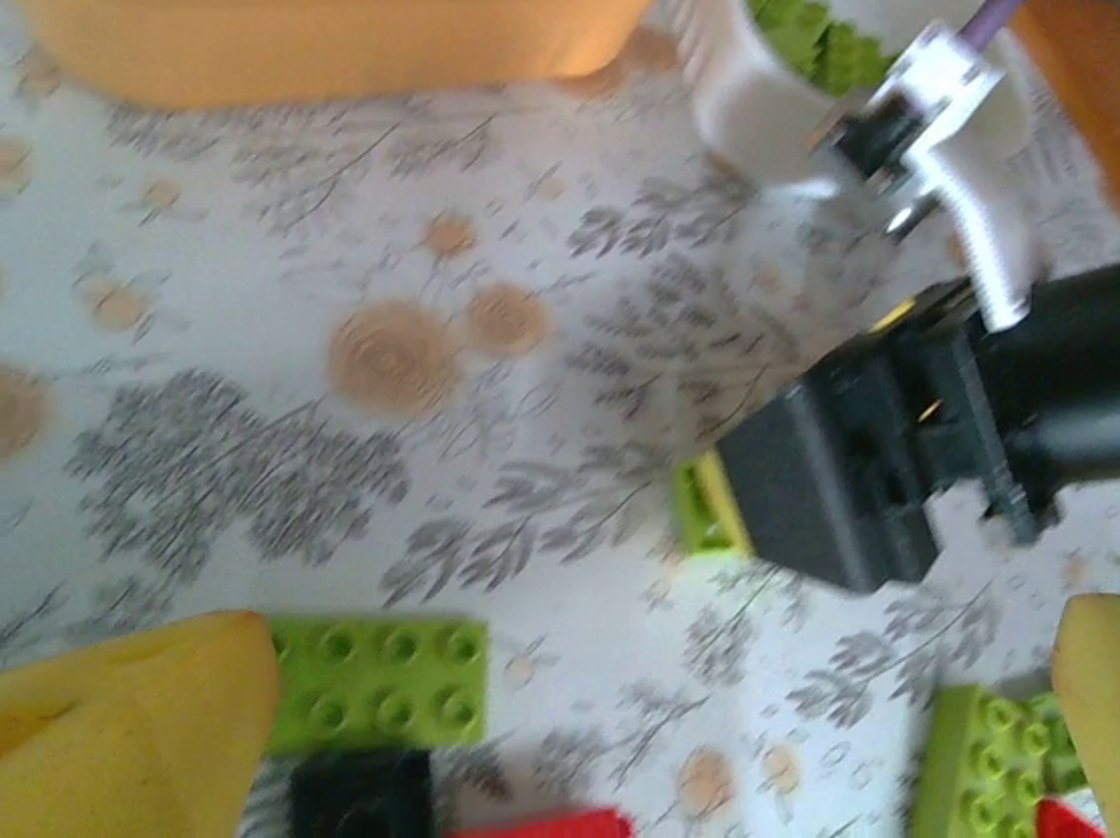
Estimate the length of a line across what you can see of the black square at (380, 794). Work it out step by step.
Real size ≈ 3.1 cm
Edges: (292, 794), (431, 794)
Apparent size = 431 − 292 = 139 px
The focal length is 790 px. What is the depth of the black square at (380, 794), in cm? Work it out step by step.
Depth = focal length × real size ÷ apparent size = 790 × 3.1 ÷ 139 = 17.6 cm
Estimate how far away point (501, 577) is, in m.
0.236
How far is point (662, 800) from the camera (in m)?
0.227
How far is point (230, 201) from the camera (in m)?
0.254
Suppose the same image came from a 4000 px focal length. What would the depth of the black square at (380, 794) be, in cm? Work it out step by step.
Depth = focal length × real size ÷ apparent size = 4000 × 3.1 ÷ 139 = 89.2 cm
